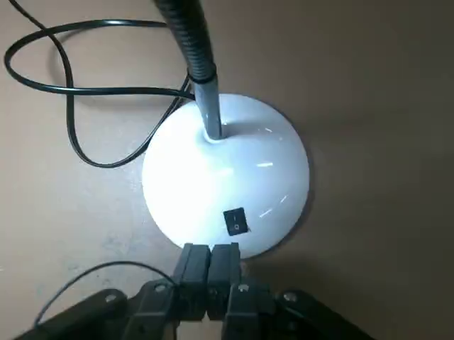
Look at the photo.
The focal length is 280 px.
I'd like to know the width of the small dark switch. About 1.5 centimetres.
